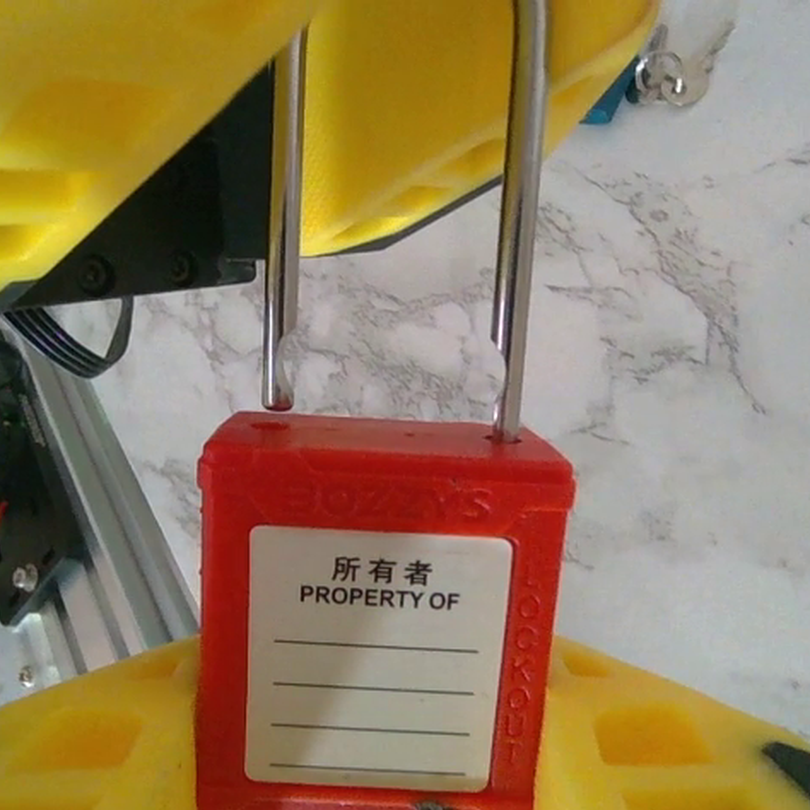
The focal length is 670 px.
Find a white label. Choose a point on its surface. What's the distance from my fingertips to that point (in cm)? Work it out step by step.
Where the fingertips would meet: at (364, 675), depth ~ 9.3 cm
White label: at (378, 628), depth ~ 6.8 cm
Ahead = object depth - fingertip depth = 6.8 - 9.3 = -2.5 cm
Right of the fingertips ~ 0.1 cm
Down from the fingertips ~ -1.5 cm
Straight-line distance = sqrt(ahead**2 + right**2 + down**2) = sqrt((-2.5)**2 + 0.1**2 + (-1.5)**2) = 2.9 cm
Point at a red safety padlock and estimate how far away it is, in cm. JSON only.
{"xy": [381, 563], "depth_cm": 6.7}
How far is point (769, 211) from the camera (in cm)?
20.0
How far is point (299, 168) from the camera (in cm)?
7.7
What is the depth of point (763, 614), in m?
0.179
